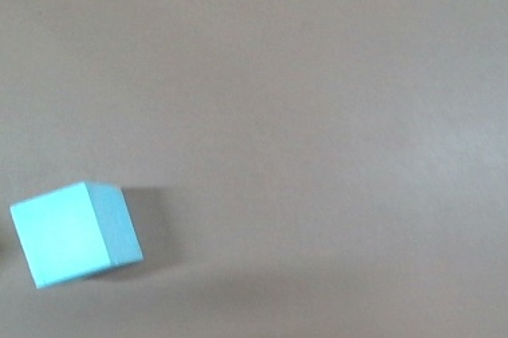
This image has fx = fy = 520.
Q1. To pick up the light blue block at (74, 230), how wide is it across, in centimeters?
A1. Roughly 7.7 centimeters.

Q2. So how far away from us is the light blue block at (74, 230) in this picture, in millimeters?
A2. About 358 millimeters.

